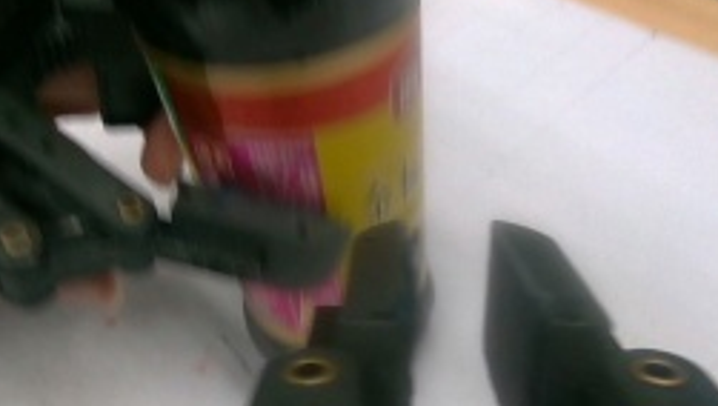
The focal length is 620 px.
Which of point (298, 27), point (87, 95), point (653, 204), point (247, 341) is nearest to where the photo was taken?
point (298, 27)

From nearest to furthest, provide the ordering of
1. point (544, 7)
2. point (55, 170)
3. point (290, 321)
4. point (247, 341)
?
point (55, 170), point (290, 321), point (247, 341), point (544, 7)

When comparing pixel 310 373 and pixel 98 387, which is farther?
pixel 98 387

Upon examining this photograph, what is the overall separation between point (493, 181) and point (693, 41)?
19.7cm

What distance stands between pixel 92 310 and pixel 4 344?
33 mm

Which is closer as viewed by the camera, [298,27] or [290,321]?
[298,27]

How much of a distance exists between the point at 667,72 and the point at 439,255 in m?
0.176

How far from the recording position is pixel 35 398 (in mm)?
222

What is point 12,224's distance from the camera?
5.05 inches

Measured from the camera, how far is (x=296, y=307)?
17.6 centimetres

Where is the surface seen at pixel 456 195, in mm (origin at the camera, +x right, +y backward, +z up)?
(43, -275, 3)

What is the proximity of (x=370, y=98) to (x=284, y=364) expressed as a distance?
0.237 ft

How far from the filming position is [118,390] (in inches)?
8.71

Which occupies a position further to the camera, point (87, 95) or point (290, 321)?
point (87, 95)

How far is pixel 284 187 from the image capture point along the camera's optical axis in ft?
0.452

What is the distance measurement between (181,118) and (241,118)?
0.060 feet

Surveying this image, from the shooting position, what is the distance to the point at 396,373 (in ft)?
0.241

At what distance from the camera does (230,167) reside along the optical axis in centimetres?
13.8

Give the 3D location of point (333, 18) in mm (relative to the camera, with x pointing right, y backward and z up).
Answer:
(-4, -115, 33)

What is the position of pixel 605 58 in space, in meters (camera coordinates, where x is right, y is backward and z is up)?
(0.135, -0.339, 0.079)

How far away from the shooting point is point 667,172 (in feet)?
0.902

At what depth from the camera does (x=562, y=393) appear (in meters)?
0.072

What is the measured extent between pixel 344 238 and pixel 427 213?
0.131 metres
